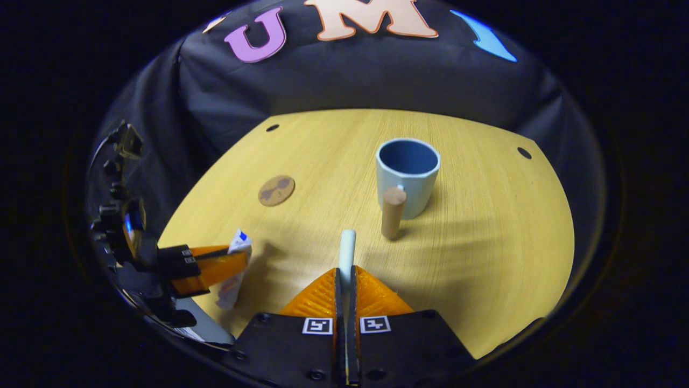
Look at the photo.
Q1. Give me the depth of the point at 244,188. Roughly is fine.
A1. Close to 0.35 metres.

Q2. How far does the point at 364,298 lie from the point of view of this shot? Roughly is fine.
A2. It's roughly 0.09 metres from the lens.

Q3. How far away from the viewer does the point at 301,311 sit? Roughly is fine.
A3. Somewhere near 0.08 metres.

Q4. Is the point at 385,272 further away from the camera than the point at 297,186?
A4. no

Q5. Tell me if the point at 443,218 is beyond 0.1 metres from the camera.
A5. yes

Q6. Guess how far the point at 262,147 is from the lens. Roughly is fine.
A6. Estimated at 0.47 metres.

